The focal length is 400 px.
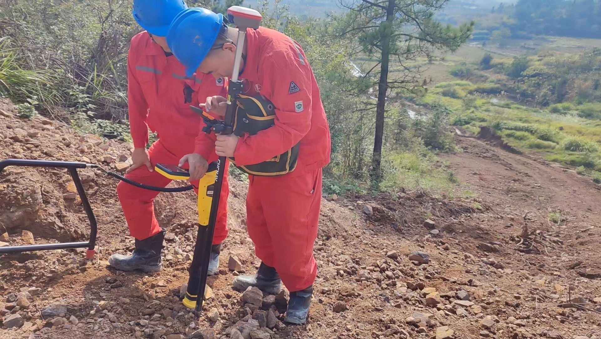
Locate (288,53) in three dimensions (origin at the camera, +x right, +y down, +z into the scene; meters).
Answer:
(-0.06, -0.57, 1.94)

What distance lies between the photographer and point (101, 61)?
5.96 meters

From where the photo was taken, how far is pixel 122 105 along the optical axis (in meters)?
5.47

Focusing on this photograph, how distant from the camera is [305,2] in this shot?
63.0 ft

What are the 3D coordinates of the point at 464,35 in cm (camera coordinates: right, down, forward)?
(378, -309, 915)

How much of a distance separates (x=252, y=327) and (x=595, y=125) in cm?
3000

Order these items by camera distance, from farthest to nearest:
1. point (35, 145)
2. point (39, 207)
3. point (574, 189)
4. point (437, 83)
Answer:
point (437, 83), point (574, 189), point (35, 145), point (39, 207)

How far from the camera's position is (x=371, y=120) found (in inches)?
496

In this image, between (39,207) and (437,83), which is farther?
(437,83)

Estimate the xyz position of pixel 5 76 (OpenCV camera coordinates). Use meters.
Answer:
(-3.31, -1.04, 4.43)

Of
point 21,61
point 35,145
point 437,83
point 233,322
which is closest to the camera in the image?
point 233,322

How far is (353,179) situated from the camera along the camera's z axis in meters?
9.95

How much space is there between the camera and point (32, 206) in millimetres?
3035

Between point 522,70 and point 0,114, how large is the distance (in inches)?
2046

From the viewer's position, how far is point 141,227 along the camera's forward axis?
2723 mm

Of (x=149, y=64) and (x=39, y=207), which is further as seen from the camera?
(x=39, y=207)

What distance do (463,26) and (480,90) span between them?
38.8 m

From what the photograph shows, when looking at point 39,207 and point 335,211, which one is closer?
point 39,207

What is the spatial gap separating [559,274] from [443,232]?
165 centimetres

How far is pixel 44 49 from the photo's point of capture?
18.1ft

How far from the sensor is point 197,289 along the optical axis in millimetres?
2326

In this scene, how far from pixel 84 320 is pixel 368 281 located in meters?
2.21

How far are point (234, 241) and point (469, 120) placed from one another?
27912 mm
